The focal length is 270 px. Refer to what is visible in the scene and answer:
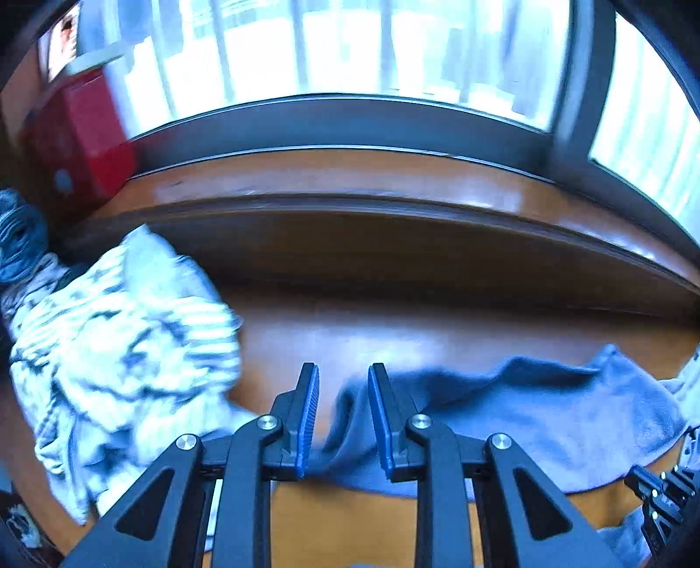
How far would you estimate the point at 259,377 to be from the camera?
21.8 cm

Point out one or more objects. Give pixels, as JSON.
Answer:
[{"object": "wooden sill", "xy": [350, 175]}, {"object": "wooden table", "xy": [394, 332]}, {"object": "blue garment", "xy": [547, 415]}, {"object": "red box", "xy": [83, 136]}]

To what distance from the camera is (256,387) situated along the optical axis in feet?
0.698

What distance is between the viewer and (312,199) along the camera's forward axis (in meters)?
0.197

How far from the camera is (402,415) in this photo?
0.075m

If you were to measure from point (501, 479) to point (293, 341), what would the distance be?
0.211 metres

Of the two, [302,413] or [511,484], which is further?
[302,413]

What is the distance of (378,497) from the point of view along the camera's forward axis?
166mm

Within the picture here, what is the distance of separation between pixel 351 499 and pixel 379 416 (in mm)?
152

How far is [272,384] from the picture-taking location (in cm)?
21.5

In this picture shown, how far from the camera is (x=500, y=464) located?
4.9cm

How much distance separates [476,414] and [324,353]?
0.140 metres

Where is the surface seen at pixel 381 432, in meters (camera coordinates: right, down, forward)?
(0.011, 0.042, 0.072)

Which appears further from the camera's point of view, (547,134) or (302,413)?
(547,134)

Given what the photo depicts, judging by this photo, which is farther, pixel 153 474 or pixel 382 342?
pixel 382 342

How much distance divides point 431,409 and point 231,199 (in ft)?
0.748

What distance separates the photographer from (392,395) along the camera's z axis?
8.6 cm

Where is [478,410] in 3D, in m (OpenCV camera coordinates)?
(0.106, 0.095, 0.183)
